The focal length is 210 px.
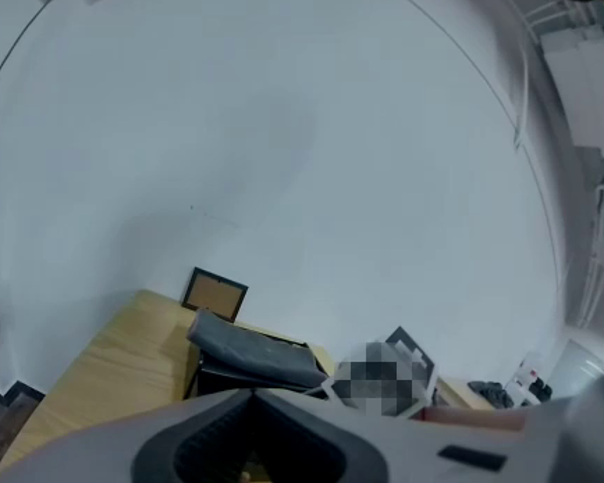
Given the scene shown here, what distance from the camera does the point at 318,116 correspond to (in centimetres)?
54.6

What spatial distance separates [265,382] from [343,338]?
18.04 inches

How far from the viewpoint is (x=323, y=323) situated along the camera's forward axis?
62.7cm

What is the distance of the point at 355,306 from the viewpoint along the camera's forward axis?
2.162ft

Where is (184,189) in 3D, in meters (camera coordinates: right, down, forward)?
(-0.270, -0.133, 0.449)

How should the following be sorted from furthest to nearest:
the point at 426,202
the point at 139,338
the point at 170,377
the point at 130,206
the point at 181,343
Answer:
1. the point at 426,202
2. the point at 130,206
3. the point at 181,343
4. the point at 139,338
5. the point at 170,377

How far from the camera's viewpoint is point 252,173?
504 mm

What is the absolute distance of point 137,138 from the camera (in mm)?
391

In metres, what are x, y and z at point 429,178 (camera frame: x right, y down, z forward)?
(0.433, -0.219, 0.702)

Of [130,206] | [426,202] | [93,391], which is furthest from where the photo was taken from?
[426,202]

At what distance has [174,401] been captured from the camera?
20.3 centimetres

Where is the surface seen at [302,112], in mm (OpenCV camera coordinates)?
(14, -336, 530)

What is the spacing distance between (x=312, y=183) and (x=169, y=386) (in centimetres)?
54.4

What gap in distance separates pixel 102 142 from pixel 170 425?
613 millimetres

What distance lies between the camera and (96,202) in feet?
1.20

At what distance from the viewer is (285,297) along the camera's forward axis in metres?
0.57

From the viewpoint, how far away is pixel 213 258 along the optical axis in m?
0.49

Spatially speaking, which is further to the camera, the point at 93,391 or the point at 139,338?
the point at 139,338

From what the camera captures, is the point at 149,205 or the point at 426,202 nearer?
the point at 149,205

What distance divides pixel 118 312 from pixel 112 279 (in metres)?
0.16

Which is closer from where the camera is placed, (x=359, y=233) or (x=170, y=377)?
(x=170, y=377)

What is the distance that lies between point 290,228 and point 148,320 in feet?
1.33

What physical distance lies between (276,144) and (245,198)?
157 millimetres
